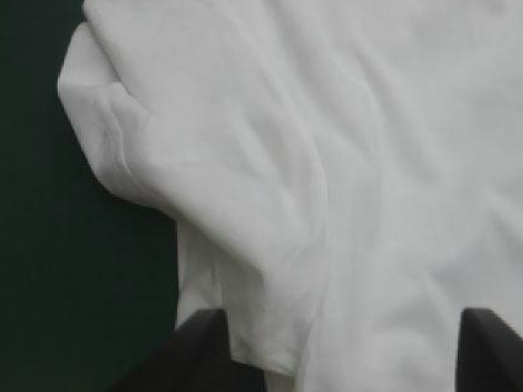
(1) sideways move needed to align with the T-shirt at pixel (473,149)?
A. right: 61 mm
B. left: 61 mm
Solution: A
(2) From where this photo was taken, how far away is the T-shirt at pixel (473,149)?
A. 159 mm
B. 286 mm
Solution: B
